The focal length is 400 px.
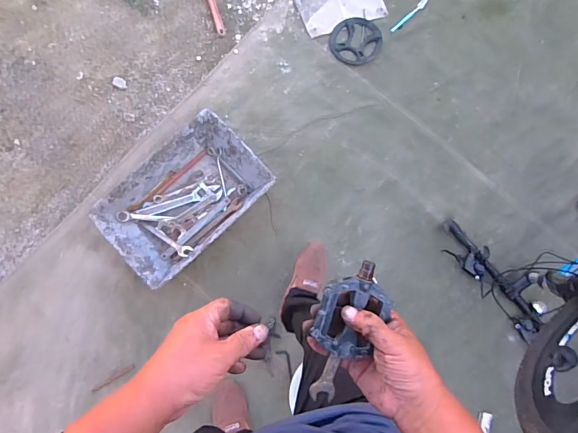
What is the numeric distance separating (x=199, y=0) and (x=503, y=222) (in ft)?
4.234

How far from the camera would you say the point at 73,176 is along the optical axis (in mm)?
1300

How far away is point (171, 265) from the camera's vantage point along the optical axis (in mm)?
1226

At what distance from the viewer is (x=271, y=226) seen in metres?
1.264

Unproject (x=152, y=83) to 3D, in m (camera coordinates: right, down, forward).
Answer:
(-0.458, -0.448, 1.344)

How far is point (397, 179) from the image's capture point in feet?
4.388

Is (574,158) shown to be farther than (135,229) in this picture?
Yes

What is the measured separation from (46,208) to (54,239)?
106mm

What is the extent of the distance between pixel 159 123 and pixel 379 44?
0.799 metres

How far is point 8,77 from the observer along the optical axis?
130.8 cm

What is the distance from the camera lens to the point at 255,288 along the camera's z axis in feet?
3.991

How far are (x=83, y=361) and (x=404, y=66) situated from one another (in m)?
1.422

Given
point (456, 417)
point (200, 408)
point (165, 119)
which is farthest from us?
point (165, 119)

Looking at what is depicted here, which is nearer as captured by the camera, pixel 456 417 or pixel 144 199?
pixel 456 417

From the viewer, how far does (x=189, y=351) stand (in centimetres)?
36.9

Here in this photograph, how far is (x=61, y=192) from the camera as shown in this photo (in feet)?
4.241

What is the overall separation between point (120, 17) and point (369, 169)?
985mm

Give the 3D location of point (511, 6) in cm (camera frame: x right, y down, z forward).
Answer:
(81.2, -76.8, 143.0)

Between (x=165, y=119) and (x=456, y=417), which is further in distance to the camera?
(x=165, y=119)

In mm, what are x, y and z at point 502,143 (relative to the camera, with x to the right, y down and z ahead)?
(748, -256, 1375)

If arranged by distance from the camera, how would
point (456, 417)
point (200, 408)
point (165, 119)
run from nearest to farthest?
point (456, 417) < point (200, 408) < point (165, 119)

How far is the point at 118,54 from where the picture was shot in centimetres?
133.0

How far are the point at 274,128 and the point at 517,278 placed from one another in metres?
0.907
